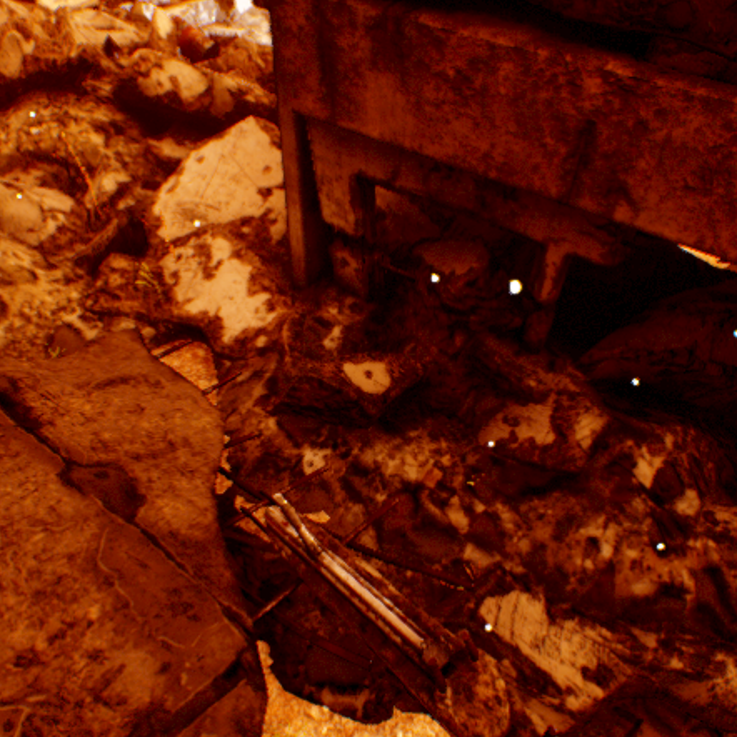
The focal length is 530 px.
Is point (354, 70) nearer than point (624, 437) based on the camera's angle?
Yes

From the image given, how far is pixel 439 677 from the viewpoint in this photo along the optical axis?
4.22 ft

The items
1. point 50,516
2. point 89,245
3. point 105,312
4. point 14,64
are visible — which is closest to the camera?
point 50,516

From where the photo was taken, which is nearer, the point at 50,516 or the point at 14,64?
the point at 50,516

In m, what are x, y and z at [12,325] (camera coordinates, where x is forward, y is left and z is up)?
(4.51, 2.89, 0.32)

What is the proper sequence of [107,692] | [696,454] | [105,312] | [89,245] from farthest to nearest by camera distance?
1. [89,245]
2. [105,312]
3. [696,454]
4. [107,692]

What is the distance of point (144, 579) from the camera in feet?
7.02

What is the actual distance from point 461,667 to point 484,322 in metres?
2.84

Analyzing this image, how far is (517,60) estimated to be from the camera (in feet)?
8.20

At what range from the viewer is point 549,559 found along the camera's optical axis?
3.21m

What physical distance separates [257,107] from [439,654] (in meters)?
7.65

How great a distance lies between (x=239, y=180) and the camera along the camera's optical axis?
229 inches

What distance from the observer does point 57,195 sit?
5997 millimetres

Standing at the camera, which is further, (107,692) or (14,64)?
(14,64)

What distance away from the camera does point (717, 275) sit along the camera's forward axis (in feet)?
13.6

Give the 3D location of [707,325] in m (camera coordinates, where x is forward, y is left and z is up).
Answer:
(3.41, -2.20, 0.26)

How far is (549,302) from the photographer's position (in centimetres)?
349

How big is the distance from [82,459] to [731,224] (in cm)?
324

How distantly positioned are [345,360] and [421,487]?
1.04m

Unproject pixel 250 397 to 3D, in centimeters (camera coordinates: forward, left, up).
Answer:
(419, 91, -25)

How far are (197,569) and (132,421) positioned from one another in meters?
1.13

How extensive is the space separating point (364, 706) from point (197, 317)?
11.2 ft

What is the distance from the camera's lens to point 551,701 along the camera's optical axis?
8.23ft
